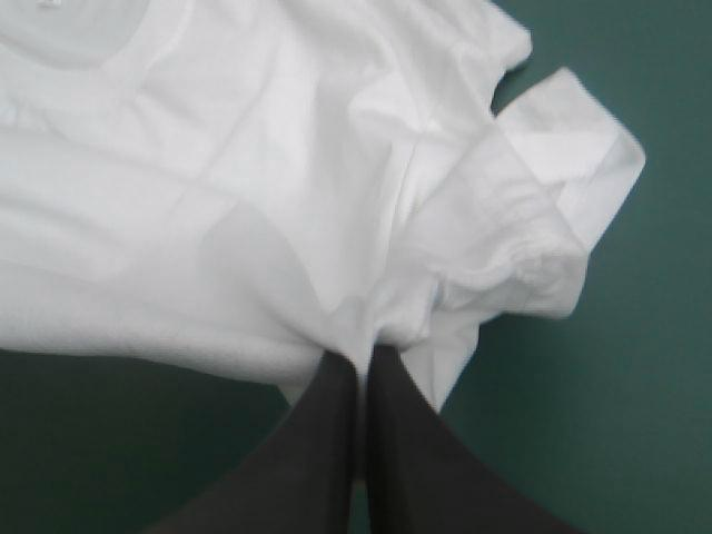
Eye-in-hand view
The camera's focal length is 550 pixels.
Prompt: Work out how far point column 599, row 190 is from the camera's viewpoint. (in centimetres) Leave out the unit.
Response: 24

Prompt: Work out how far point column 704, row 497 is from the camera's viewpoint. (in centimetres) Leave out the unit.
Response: 22

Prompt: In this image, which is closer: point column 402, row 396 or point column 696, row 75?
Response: point column 402, row 396

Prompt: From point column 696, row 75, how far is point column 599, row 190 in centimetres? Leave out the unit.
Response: 6

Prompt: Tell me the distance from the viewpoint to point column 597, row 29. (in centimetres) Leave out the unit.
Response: 25

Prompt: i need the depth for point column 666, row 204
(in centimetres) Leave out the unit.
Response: 23

